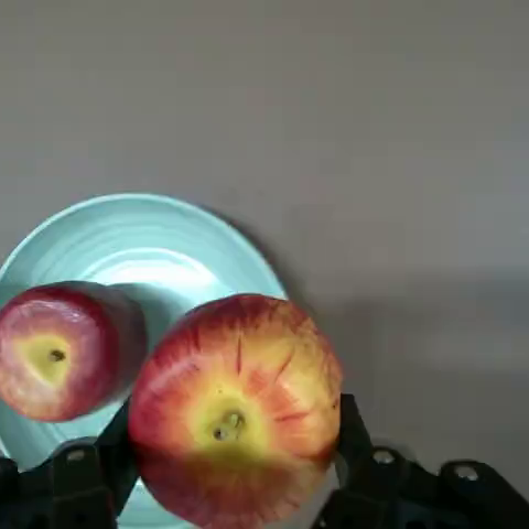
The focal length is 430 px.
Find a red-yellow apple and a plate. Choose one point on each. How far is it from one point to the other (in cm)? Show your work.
Red-yellow apple: at (234, 424), depth ≈ 11.4 cm
Plate: at (170, 252), depth ≈ 25.3 cm
Gap in the image plane ≈ 7.1 cm
Depth gap = 25.3 - 11.4 = 13.9 cm
Distance = √(gap in the image plane² + depth gap²) = √(7.1² + 13.9²) = 15.6 cm
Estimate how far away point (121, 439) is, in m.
0.12
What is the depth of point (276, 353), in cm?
11.5
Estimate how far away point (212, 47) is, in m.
0.26
